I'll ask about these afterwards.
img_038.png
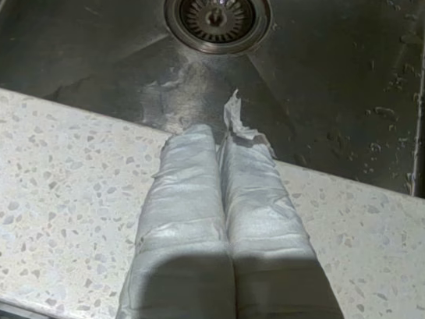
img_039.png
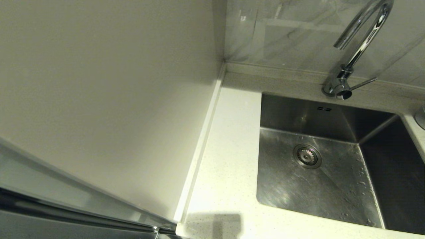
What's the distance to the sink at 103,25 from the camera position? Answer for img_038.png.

The depth is 555 millimetres.

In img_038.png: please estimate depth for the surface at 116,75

It's roughly 529 millimetres from the lens.

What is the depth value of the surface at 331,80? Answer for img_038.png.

It's roughly 551 millimetres from the lens.

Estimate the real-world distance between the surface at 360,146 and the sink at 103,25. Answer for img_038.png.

Close to 303 millimetres.

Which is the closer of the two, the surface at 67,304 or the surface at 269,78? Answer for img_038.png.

The nearer one is the surface at 67,304.

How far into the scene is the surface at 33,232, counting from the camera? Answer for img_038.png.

Somewhere near 217 millimetres.

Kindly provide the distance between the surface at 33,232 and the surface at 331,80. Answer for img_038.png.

It's about 409 millimetres.

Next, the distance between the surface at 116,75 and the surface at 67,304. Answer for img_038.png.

Just about 360 millimetres.

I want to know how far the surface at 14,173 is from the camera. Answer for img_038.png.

228 millimetres from the camera.

